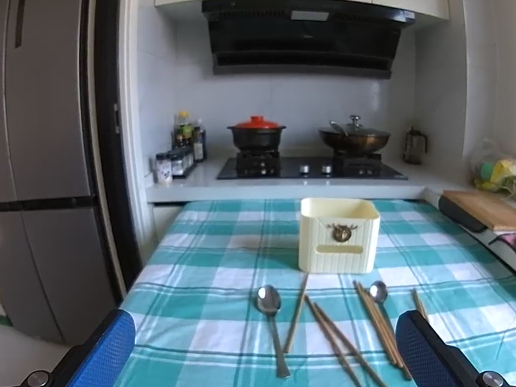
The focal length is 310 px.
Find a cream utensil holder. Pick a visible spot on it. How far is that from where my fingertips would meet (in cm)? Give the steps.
Where the fingertips would meet: at (263, 304), depth: about 13.1 cm
Cream utensil holder: at (337, 229), depth: about 59.6 cm
Forward = object depth - fingertip depth = 59.6 - 13.1 = 46.5 cm
Right of the fingertips: about 14.4 cm
Down from the fingertips: about -2.3 cm
Total distance = sqrt(forward^2 + right^2 + down^2) = sqrt(46.5^2 + 14.4^2 + (-2.3)^2) = 48.7 cm
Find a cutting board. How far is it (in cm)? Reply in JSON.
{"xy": [486, 207], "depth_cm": 78.0}
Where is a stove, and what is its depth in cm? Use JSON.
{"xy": [248, 164], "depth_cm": 127.0}
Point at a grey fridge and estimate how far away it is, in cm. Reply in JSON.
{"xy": [25, 134], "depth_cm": 91.0}
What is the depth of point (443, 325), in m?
0.456
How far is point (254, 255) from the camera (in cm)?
72.2
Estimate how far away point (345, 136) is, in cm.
117.3
